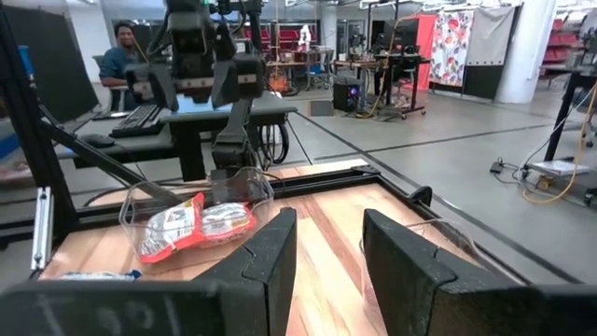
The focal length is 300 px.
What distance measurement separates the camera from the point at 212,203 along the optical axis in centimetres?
69.1

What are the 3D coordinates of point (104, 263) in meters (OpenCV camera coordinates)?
(-0.381, 0.176, 0.565)

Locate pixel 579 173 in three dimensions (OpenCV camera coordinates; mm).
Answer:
(2588, 16, 2789)

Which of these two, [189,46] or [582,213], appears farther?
[582,213]

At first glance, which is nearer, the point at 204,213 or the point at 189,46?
the point at 189,46

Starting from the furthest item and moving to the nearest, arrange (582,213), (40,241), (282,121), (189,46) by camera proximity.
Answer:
(582,213) > (282,121) > (40,241) > (189,46)

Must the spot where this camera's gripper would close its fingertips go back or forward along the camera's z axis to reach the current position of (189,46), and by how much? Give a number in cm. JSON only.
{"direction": "forward", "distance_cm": 32.2}

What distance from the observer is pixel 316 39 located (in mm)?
6185

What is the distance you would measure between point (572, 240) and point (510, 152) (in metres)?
1.896

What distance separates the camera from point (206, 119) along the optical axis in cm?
107.1

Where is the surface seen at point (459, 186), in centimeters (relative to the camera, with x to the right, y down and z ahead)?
(154.7, 14.8, 298.0)

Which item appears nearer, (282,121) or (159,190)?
(159,190)

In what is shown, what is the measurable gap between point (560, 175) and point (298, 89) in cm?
487.6

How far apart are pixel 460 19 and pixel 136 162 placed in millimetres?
6803

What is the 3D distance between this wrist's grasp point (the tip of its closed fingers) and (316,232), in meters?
0.541

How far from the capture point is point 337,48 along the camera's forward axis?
6.166 metres

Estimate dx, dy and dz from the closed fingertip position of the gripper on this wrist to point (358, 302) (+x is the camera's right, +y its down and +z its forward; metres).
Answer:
(0.073, 0.183, 0.351)

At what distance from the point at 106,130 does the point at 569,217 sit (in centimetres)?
321.6

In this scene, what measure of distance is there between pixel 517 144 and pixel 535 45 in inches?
110.92

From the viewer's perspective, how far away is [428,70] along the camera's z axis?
6.594 meters

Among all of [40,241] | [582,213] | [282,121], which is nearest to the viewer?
[40,241]

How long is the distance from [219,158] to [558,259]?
93.02 inches

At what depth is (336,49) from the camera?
6.180m

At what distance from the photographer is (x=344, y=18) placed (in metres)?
5.961

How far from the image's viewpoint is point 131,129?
3.794 ft

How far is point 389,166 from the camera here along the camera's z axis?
3.450m

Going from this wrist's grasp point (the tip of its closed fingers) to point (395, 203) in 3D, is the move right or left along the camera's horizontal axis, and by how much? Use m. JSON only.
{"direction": "right", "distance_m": 0.216}
